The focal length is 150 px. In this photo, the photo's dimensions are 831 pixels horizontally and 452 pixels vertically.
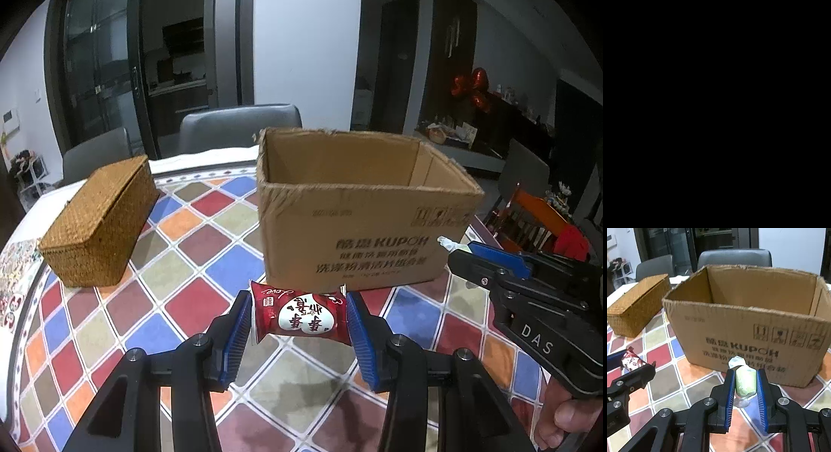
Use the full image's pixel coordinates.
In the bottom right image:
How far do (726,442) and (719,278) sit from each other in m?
0.30

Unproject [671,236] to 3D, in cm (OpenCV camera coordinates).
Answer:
(-63.0, -121.7, 138.5)

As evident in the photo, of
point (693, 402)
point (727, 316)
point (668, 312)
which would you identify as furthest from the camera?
point (693, 402)

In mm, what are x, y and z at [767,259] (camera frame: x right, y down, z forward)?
(204, -360, 558)

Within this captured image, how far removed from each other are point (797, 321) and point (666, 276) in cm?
50.6

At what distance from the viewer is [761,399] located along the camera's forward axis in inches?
3.18

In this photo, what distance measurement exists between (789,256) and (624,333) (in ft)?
4.35

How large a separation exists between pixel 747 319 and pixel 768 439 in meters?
0.18

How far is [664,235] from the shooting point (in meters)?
1.39

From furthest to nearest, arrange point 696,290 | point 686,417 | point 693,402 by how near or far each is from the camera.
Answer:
point 696,290, point 693,402, point 686,417

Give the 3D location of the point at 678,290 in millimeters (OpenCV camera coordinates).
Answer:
(-70, -80, 227)

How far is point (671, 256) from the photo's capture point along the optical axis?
0.82 metres

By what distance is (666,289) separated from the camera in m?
0.50

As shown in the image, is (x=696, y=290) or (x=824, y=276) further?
(x=824, y=276)

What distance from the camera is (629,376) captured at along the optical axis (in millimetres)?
118

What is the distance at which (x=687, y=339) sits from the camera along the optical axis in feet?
0.78

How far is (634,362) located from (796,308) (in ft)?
0.96

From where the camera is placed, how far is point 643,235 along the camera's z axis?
1.43m

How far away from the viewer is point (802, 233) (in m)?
0.84

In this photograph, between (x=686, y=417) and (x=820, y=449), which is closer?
(x=820, y=449)

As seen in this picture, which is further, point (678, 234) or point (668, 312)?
point (678, 234)

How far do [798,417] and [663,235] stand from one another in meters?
2.03

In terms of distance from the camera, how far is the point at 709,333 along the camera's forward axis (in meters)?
0.20
